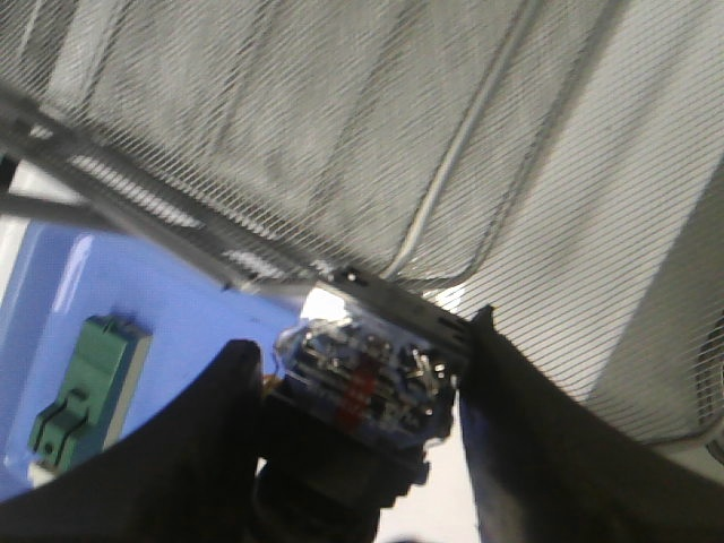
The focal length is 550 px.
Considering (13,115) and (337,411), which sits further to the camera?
(13,115)

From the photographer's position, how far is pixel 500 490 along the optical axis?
0.09 m

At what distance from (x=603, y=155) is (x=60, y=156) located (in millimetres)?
295

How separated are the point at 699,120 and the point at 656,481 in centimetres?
31.6

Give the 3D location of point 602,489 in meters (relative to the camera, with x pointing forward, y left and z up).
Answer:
(0.064, -0.027, -0.028)

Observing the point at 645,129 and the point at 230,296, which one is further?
the point at 230,296

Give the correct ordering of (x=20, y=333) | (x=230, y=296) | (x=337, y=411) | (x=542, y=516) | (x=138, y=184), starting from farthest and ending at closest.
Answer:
(x=20, y=333), (x=230, y=296), (x=138, y=184), (x=337, y=411), (x=542, y=516)

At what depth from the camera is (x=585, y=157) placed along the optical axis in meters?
0.34

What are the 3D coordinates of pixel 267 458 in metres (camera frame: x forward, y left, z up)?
(0.108, 0.019, -0.041)

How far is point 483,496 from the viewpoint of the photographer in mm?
103

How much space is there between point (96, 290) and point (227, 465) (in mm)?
407

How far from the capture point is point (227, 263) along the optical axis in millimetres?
208

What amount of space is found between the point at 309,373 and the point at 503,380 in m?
0.04

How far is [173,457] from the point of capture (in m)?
0.07

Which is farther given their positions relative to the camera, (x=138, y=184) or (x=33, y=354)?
(x=33, y=354)

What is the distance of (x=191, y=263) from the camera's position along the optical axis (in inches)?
8.22

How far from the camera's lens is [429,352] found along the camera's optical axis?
107mm

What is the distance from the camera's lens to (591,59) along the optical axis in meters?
0.34

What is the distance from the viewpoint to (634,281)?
334mm

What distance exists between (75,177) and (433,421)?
195 millimetres

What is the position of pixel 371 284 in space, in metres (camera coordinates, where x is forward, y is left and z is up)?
(0.125, -0.002, -0.009)

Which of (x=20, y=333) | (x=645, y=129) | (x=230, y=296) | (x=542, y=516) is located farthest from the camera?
(x=20, y=333)

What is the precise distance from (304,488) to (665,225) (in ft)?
0.98
